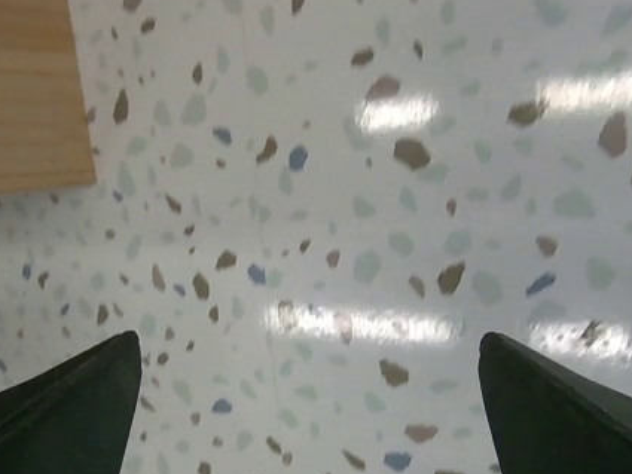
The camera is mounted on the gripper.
Compared with pixel (x=500, y=373), pixel (x=424, y=413) is farther from the lens by 20.3 cm.
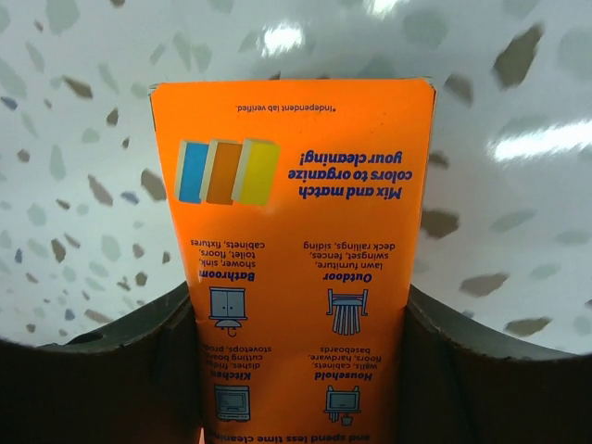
Compared with pixel (x=321, y=383), pixel (x=189, y=31) is farther from the lens by 5.2 cm.
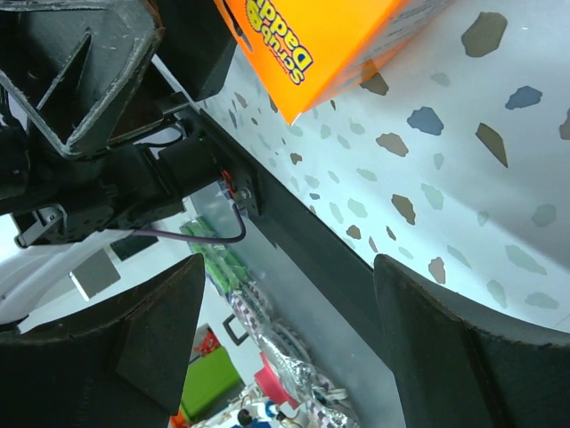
Compared with pixel (x=476, y=392), pixel (x=307, y=252) is farther from the lens by 28.5 cm.
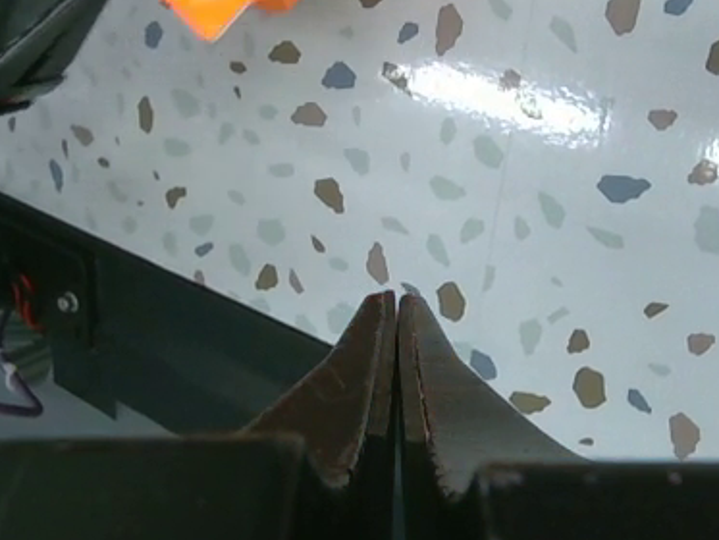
Compared with pixel (x=357, y=515), pixel (x=602, y=425) is farther from the lens by 27.4 cm.
